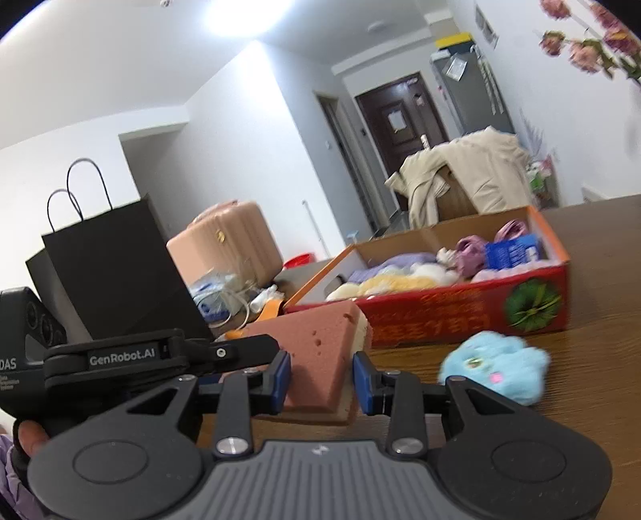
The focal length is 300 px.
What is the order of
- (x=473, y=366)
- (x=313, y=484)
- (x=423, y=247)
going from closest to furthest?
(x=313, y=484) → (x=473, y=366) → (x=423, y=247)

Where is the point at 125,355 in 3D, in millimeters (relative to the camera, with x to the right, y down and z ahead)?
(-92, 31, 115)

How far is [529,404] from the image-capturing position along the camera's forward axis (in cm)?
16.4

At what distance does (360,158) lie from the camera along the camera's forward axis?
3.943m

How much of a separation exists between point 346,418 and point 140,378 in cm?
9.8

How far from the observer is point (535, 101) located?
119.2cm

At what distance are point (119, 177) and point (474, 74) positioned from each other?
3.618 m

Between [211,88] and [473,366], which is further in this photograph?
[211,88]

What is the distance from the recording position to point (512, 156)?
0.836 meters

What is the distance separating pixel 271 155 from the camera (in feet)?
9.418

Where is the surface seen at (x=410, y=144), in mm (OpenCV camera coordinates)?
(1391, -2287, 4166)

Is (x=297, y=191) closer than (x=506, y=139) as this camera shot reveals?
No

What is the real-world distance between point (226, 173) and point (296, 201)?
98.9 centimetres

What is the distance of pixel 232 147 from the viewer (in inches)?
117.92

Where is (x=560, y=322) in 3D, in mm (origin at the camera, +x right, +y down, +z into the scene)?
(228, 31, 216)

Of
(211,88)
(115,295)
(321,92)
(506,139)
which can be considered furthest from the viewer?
(321,92)

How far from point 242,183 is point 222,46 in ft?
5.319

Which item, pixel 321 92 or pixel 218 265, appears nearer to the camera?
pixel 218 265

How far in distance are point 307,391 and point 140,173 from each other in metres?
5.008

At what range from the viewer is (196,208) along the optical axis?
3.647 m

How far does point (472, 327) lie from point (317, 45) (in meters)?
4.042

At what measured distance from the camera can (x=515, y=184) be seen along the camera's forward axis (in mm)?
861

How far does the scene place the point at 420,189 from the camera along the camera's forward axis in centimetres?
107.2
